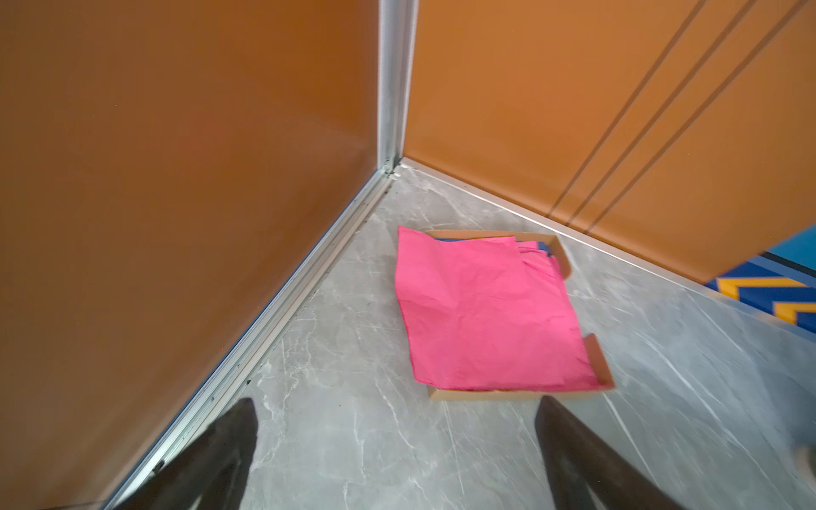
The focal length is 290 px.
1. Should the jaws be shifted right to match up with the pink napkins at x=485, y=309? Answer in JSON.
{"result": true}
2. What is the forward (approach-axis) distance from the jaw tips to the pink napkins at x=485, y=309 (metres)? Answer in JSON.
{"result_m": 0.243}
